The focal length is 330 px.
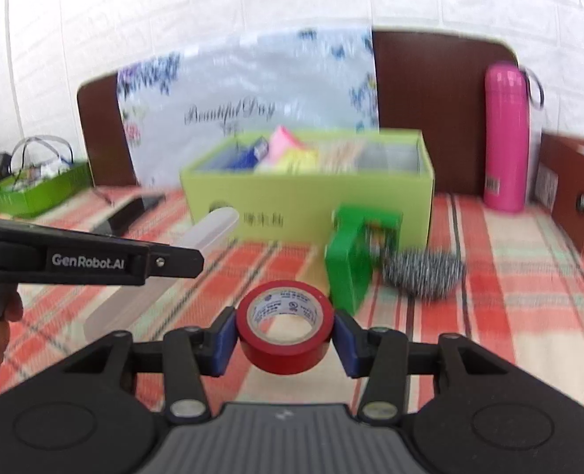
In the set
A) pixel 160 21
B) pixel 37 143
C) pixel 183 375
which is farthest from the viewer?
pixel 37 143

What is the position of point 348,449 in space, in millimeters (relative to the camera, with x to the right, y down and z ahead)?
(10, 36, 46)

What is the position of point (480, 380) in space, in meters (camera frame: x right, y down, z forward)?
(0.043, 0.033, 0.060)

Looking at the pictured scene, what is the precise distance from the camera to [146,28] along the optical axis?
0.478 meters

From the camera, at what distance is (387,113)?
42.5 centimetres

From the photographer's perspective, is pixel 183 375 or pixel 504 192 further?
pixel 504 192

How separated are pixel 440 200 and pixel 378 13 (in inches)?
11.12

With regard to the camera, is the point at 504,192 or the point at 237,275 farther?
the point at 504,192

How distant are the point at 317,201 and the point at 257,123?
9.20 inches

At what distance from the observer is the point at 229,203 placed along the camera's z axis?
1.179ft

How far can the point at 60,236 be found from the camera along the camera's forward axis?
8.7cm

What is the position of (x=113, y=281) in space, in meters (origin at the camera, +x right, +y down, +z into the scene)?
(-0.063, 0.016, 0.103)

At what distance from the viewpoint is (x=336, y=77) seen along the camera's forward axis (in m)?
0.422

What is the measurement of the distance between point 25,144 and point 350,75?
0.974 m

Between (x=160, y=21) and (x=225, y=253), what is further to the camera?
(x=160, y=21)

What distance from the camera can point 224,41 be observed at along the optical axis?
44.7cm

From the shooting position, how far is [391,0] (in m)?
0.358

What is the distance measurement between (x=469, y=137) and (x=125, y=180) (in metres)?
0.659

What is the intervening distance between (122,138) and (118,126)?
0.088 feet

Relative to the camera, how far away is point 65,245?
0.088 m

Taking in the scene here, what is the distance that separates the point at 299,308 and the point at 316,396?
0.311 feet

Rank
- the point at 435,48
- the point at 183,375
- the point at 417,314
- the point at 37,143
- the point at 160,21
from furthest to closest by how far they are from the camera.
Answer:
1. the point at 37,143
2. the point at 160,21
3. the point at 435,48
4. the point at 417,314
5. the point at 183,375

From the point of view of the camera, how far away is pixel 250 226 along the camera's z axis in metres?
0.369
